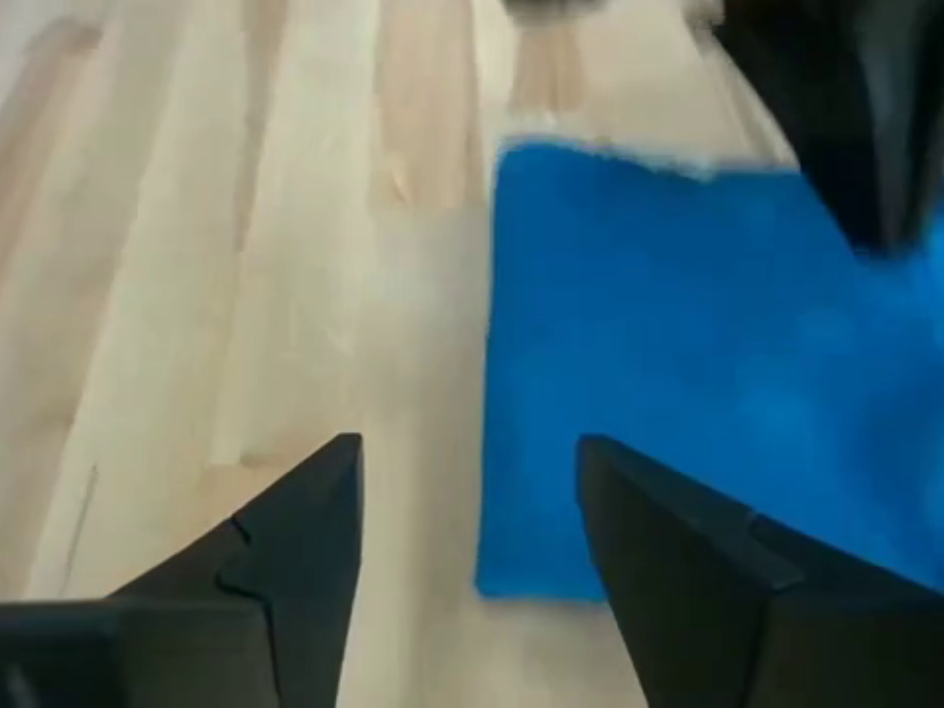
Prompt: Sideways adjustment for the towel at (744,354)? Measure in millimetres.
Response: Something like 82 mm to the right.

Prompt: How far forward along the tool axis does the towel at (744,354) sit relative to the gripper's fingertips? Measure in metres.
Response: About 0.079 m.

